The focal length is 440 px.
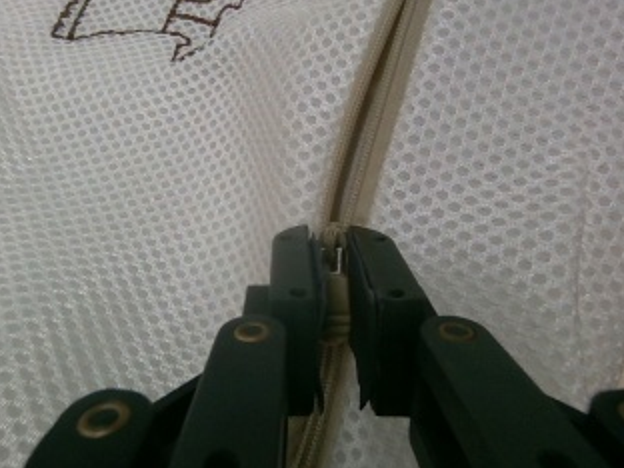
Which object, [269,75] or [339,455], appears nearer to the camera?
[339,455]

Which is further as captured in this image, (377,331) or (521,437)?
(377,331)

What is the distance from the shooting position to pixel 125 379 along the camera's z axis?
95 millimetres

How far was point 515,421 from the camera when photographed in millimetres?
53

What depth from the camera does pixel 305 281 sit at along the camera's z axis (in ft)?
0.266

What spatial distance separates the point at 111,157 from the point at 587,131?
0.466ft

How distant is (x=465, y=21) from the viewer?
0.348 feet

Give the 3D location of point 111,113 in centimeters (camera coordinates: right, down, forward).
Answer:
(-7.2, -4.4, 15.2)

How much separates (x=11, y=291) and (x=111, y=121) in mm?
66

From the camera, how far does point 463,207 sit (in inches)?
4.01

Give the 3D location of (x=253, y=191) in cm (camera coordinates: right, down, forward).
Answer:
(-1.7, -1.2, 12.2)

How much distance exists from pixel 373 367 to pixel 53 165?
0.434 feet

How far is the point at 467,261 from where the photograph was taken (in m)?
0.099

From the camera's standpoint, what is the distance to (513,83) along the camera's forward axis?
10.8 centimetres

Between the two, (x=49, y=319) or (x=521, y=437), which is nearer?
(x=521, y=437)

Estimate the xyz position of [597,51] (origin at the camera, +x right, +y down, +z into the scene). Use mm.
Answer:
(68, -44, 107)

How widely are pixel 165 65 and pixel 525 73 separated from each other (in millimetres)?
122

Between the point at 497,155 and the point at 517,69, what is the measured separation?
0.074 feet

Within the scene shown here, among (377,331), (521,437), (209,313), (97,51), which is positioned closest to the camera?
(521,437)

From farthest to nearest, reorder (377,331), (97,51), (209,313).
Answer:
(97,51), (209,313), (377,331)

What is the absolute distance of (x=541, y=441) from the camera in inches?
1.99

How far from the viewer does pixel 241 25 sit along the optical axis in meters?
0.166

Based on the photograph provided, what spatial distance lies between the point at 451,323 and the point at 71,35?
177 millimetres
